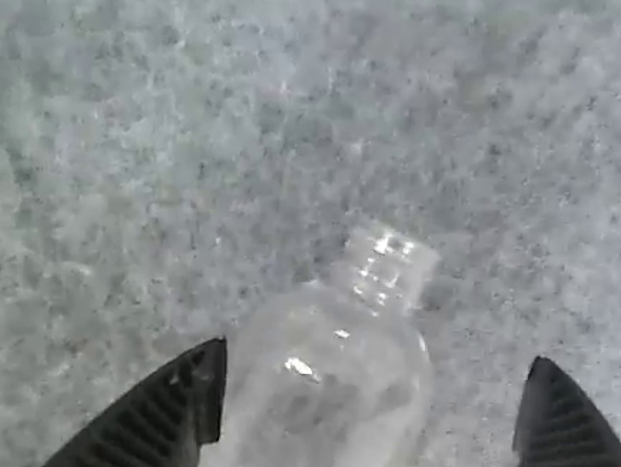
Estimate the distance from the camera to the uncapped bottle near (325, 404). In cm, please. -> 15.9 cm
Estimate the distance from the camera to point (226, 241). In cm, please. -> 14.7 cm
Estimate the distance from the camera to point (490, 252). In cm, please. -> 16.4 cm
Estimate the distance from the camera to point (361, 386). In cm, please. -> 16.0 cm
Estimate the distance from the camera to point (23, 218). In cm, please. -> 13.5 cm
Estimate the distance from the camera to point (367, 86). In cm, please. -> 15.0 cm
